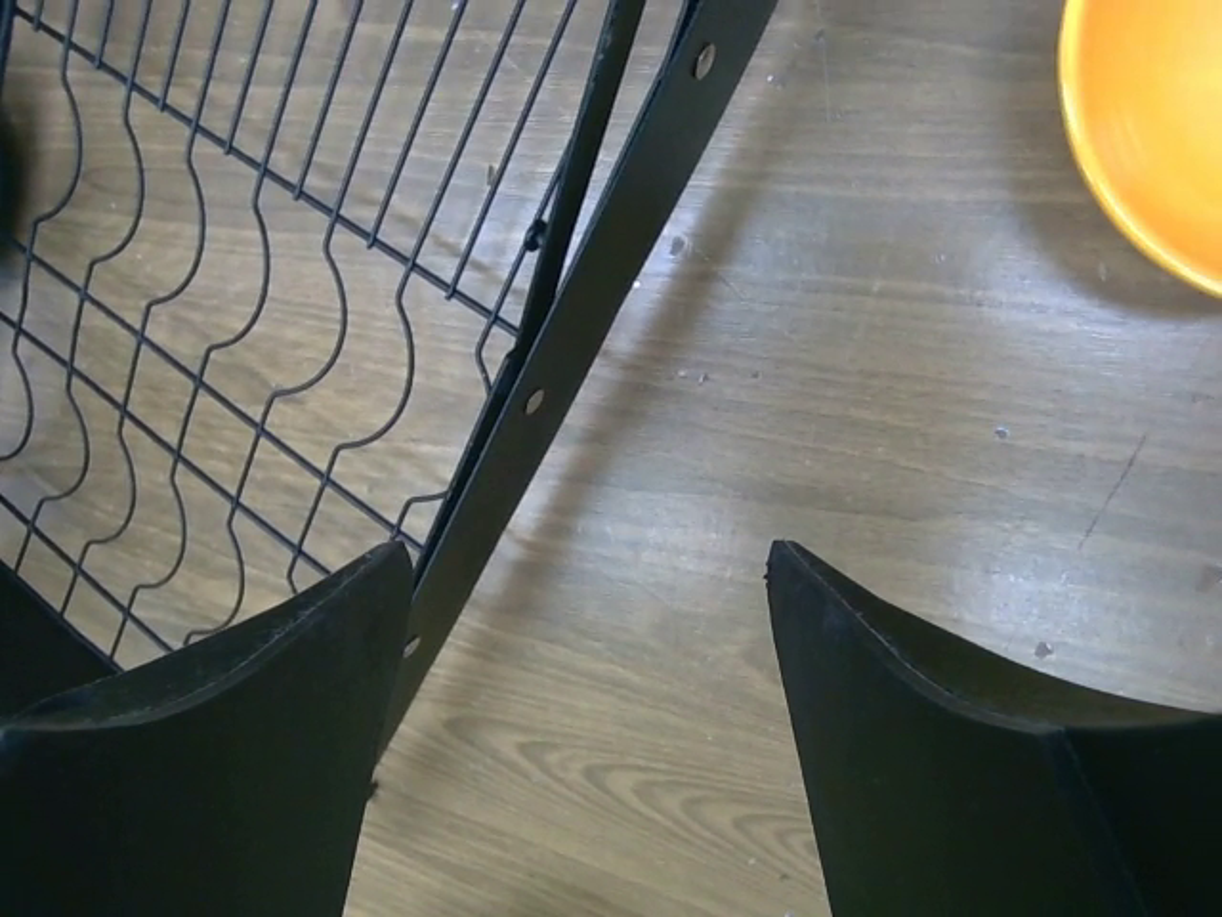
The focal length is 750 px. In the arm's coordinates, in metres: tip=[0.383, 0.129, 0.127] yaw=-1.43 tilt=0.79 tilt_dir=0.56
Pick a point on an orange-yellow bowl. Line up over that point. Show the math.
Orange-yellow bowl: pixel (1138, 65)
Going straight down, the gripper lands at: (724, 468)
Gap right in the picture ≈ 0.100 m
Gap up in the picture ≈ 0.099 m
Picture right, in the arm's axes = (cos(yaw), sin(yaw)) = (cos(-1.43), sin(-1.43)) = (0.140, -0.990)
Picture up, in the arm's axes = (-sin(yaw), cos(yaw)) = (0.990, 0.140)
Move = gap right · picture right + gap up · picture up = 0.100 · (0.140, -0.990) + 0.099 · (0.990, 0.140) = (0.112, -0.085) m
Target = tip + move = (0.383, 0.129) + (0.112, -0.085) = (0.495, 0.044) m
Length of the move = √(0.112² + (-0.085)²) = 0.141 m
Lined up to begin with (within 0.02 m)? 0.141 ≥ 0.02, so no
